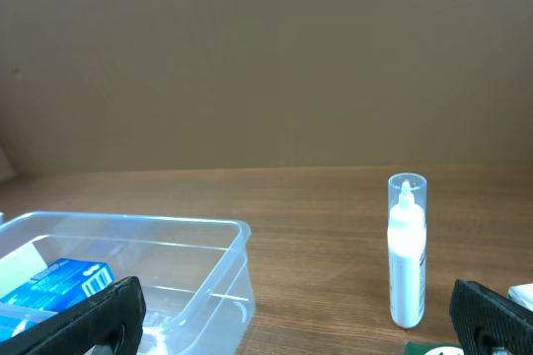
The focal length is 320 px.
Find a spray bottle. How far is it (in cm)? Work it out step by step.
Pixel: (406, 183)
Endpoints: (389, 250), (424, 251)
Apparent size = √((424 − 389)² + (251 − 250)²) = 35 px
Physical size ≈ 2.8 cm
Depth = focal length × physical size / apparent size = 320 × 2.8 / 35 = 25.6 cm
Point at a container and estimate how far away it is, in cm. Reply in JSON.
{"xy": [183, 252], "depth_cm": 34.7}
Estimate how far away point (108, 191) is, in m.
0.69
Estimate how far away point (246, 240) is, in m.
0.30
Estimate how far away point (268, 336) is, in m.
0.31
